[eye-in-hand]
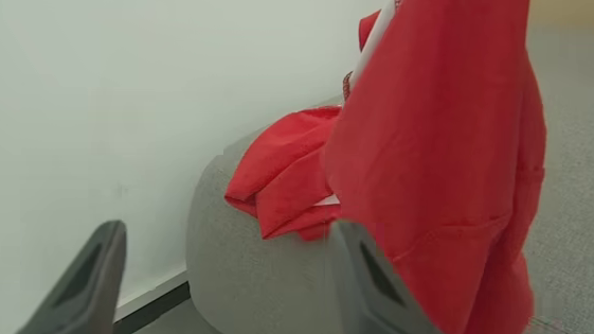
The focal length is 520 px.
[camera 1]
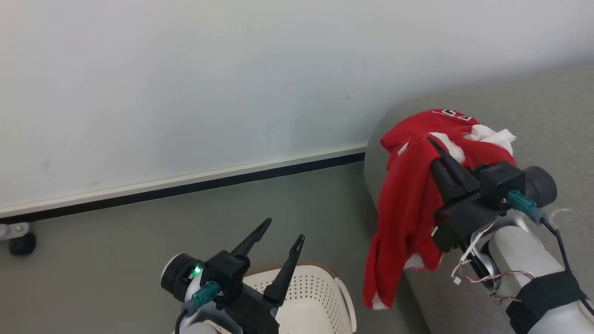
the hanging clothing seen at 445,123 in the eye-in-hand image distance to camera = 24.5 cm
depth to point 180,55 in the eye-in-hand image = 72.9 cm
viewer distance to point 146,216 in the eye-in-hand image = 75.5 cm
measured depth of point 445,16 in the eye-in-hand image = 23.9 cm
